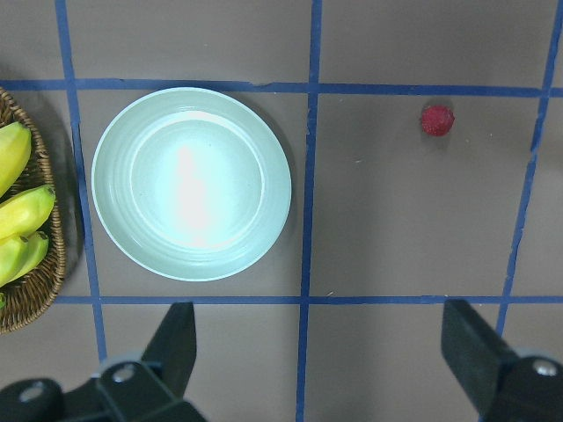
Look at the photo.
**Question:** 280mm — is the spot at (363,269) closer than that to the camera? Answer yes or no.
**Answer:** No

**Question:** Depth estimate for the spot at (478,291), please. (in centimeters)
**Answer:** The spot at (478,291) is at a depth of 48.1cm.

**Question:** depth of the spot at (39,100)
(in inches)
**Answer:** The z-distance from the camera to the spot at (39,100) is 15.8in.

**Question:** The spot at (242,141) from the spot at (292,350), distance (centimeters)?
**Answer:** The distance separating the spot at (242,141) and the spot at (292,350) is roughly 25.6cm.

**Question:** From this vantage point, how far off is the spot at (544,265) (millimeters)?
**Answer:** The depth of the spot at (544,265) is 474mm.

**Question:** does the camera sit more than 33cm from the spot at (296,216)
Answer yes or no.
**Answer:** Yes

